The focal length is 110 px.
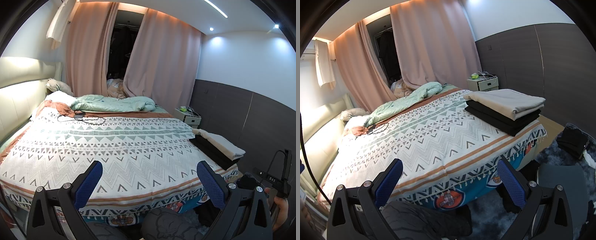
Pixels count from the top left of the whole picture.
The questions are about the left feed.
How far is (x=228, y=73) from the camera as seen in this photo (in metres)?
1.437

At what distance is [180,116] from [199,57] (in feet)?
5.005

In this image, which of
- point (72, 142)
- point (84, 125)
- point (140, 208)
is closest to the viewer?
point (140, 208)

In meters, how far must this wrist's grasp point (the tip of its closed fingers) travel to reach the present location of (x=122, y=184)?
0.370

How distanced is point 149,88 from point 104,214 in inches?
75.16

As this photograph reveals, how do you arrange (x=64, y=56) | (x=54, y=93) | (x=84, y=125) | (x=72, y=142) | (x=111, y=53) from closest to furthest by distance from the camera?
1. (x=72, y=142)
2. (x=84, y=125)
3. (x=54, y=93)
4. (x=64, y=56)
5. (x=111, y=53)

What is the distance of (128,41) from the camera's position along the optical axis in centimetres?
175.4

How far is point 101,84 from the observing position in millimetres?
1676

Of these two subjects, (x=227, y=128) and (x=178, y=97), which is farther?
(x=178, y=97)

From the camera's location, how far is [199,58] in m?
1.986

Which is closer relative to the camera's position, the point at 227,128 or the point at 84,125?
the point at 84,125

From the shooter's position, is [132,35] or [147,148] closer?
[147,148]

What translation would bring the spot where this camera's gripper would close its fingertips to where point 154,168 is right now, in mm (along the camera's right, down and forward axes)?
(29, 173, 422)

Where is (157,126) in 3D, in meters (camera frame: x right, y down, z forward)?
(0.092, -0.013, 1.127)

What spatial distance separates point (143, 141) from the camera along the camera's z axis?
811 mm

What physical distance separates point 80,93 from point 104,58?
27.73 inches

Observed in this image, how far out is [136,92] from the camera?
1.868 meters

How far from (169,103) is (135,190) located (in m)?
1.969

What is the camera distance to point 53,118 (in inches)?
31.93

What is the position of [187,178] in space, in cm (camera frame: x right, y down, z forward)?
(20.0, 26.2, 52.2)

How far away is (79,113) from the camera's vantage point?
3.378ft

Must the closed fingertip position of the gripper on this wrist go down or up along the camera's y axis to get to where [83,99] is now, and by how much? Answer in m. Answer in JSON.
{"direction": "up", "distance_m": 0.428}

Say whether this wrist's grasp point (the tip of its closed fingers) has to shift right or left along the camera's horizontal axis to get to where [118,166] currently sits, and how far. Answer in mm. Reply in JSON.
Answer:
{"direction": "left", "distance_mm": 147}

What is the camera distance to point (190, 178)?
0.520 meters

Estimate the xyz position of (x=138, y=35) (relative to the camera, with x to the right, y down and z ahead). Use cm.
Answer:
(-16.2, -155.1, 141.3)

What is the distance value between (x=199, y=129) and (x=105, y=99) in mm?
1418

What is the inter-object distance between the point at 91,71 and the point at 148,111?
1159mm
